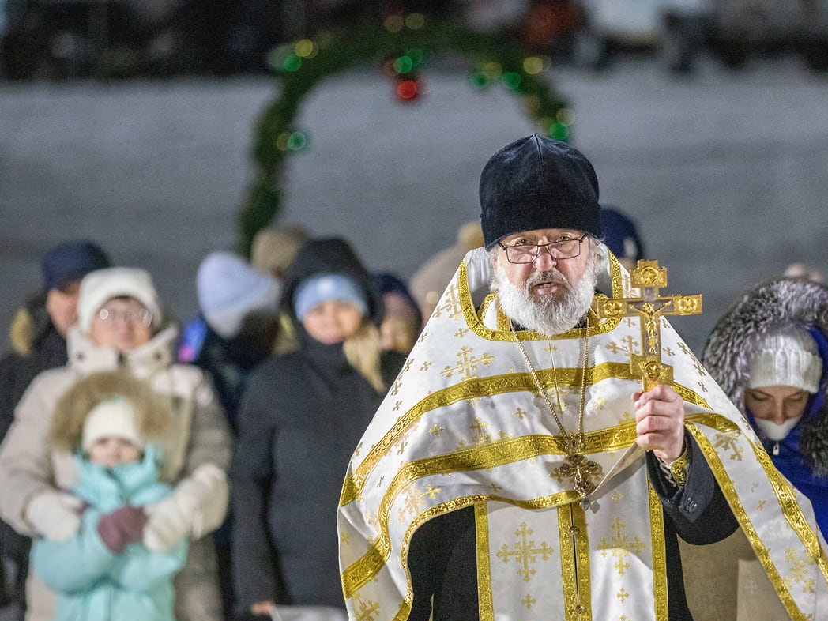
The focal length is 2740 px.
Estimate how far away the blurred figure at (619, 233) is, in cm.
1150.8
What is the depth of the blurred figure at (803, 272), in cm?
1185.2
